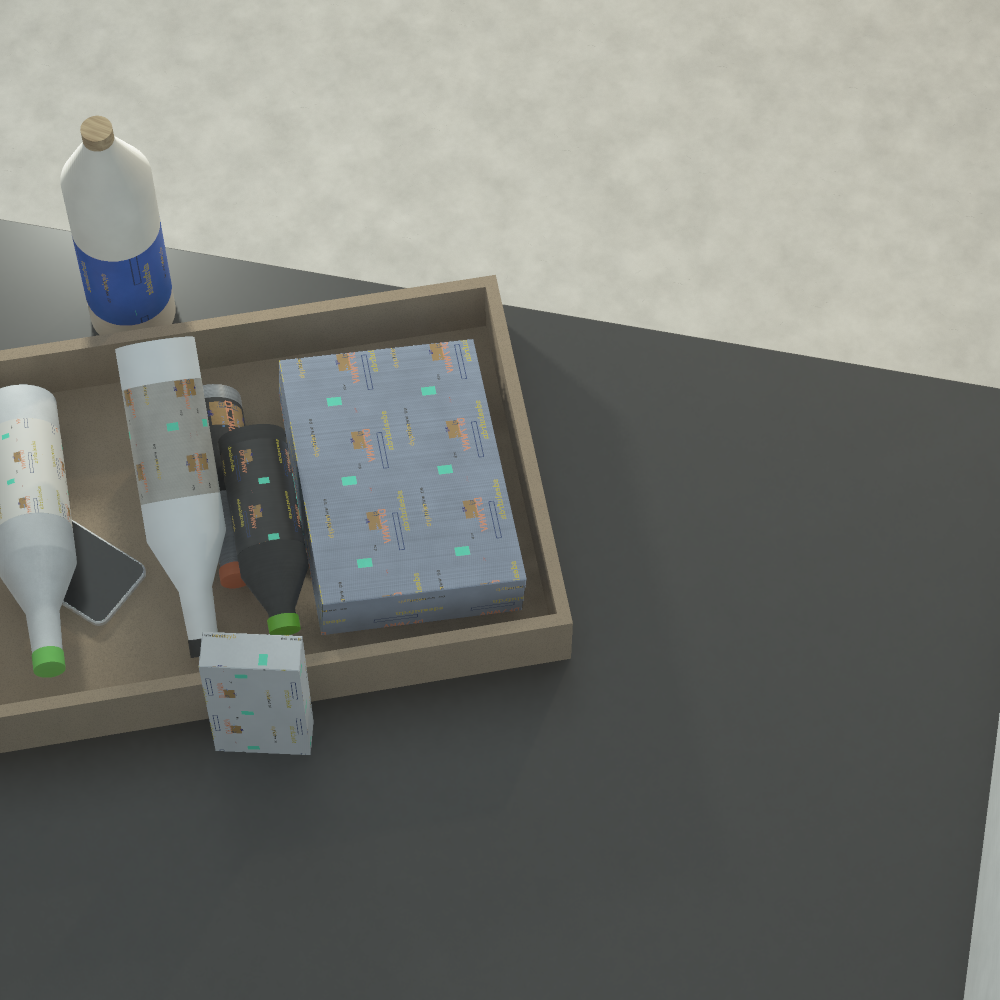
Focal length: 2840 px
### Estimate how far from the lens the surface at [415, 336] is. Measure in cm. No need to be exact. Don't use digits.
Two hundred ninety-one centimetres.

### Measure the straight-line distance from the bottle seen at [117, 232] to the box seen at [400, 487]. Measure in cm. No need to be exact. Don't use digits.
Thirty-seven centimetres.

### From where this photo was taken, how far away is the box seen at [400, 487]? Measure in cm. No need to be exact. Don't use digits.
Two hundred seventy-three centimetres.

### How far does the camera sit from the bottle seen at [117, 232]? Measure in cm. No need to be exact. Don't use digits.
Two hundred seventy-four centimetres.

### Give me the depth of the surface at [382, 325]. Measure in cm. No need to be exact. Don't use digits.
Two hundred eighty-eight centimetres.

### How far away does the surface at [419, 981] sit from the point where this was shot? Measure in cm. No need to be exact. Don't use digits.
Two hundred fifty-eight centimetres.

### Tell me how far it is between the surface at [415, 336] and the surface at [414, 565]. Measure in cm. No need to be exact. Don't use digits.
Thirty-two centimetres.

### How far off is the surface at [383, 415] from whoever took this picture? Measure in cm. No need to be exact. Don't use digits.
Two hundred seventy-seven centimetres.

